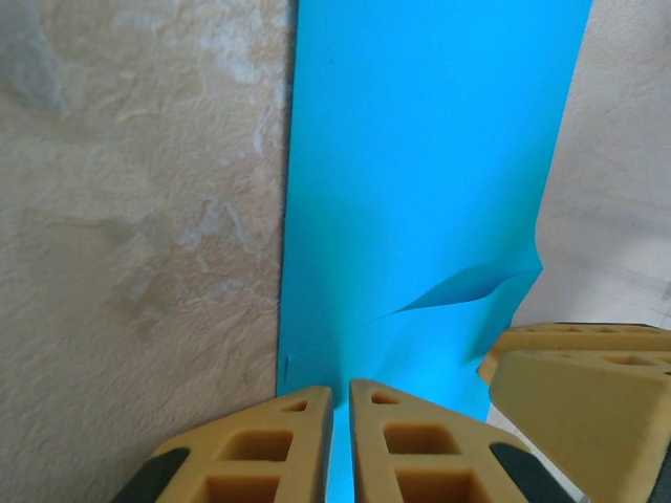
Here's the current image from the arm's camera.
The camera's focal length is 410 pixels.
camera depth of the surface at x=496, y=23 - 9.0 cm
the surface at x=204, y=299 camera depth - 6.6 cm
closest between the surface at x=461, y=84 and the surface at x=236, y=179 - The surface at x=236, y=179
